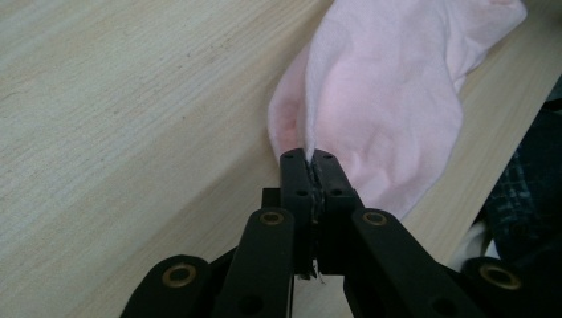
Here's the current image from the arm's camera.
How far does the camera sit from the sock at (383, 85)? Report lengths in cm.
11.9

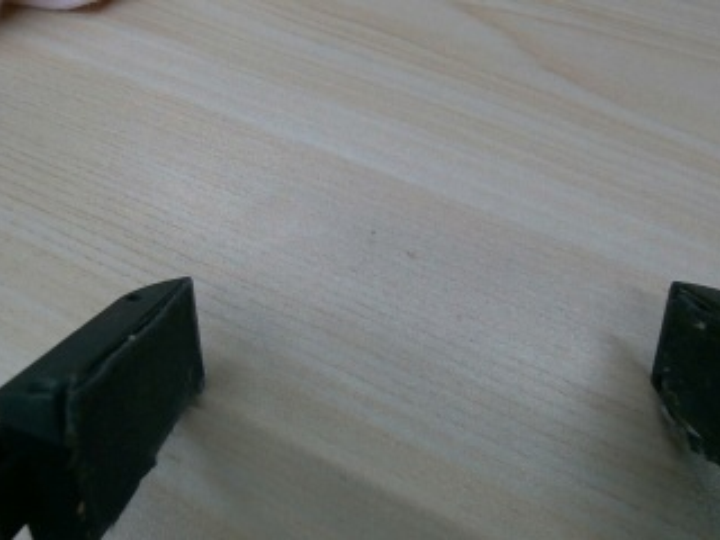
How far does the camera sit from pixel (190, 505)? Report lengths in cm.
9.0

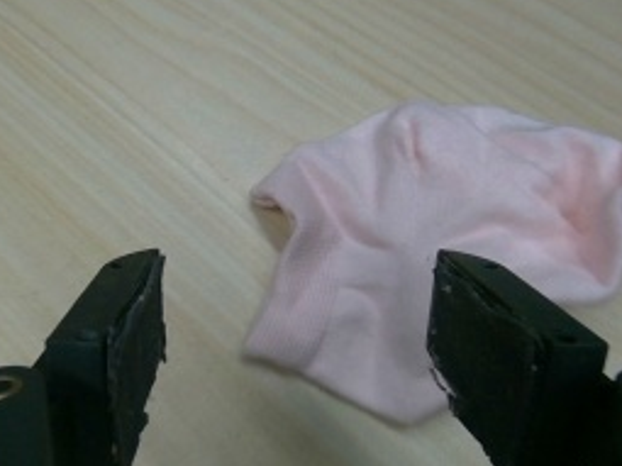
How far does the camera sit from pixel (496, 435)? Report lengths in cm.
8.0

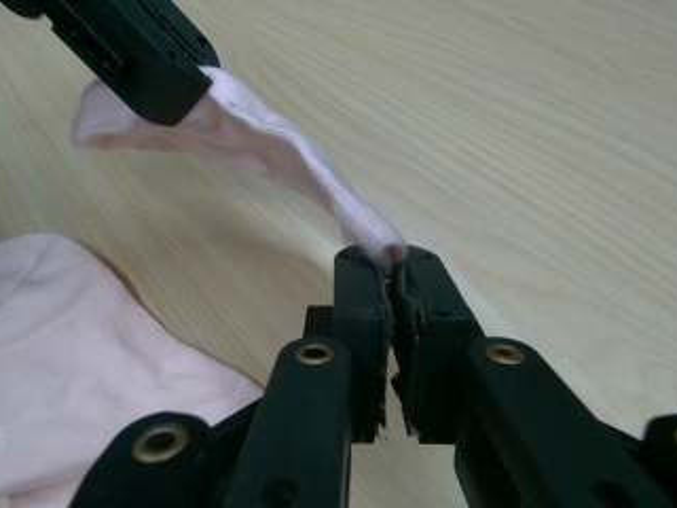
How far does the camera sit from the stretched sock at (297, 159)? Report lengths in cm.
11.2

